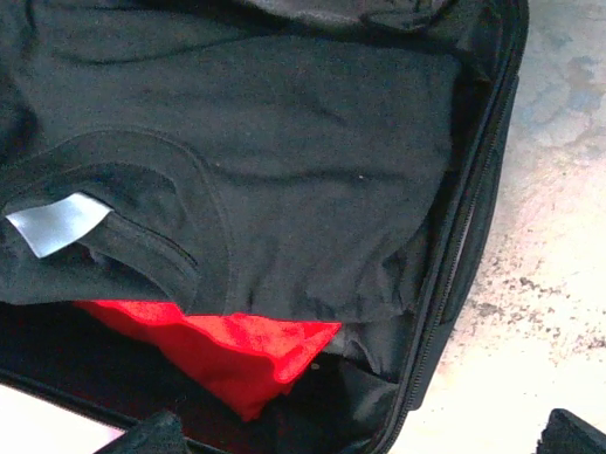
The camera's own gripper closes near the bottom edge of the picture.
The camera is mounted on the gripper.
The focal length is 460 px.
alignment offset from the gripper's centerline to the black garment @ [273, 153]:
left: 5.1 cm / up: 1.3 cm
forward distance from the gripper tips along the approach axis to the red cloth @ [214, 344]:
17.7 cm
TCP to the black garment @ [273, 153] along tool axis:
20.1 cm
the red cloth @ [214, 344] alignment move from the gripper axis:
left: 9.6 cm / down: 10.6 cm
